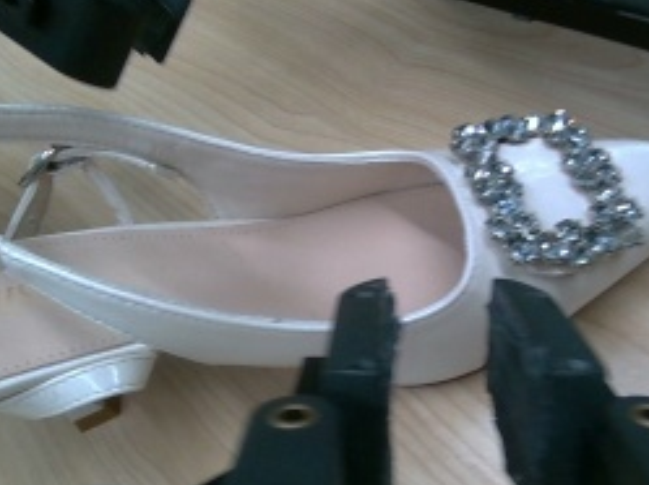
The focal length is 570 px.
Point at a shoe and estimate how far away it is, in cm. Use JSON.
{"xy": [102, 311], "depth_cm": 14.5}
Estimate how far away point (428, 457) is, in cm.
16.4
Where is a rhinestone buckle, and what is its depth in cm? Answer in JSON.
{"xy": [556, 251], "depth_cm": 14.2}
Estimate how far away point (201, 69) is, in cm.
29.9
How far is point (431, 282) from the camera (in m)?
0.177
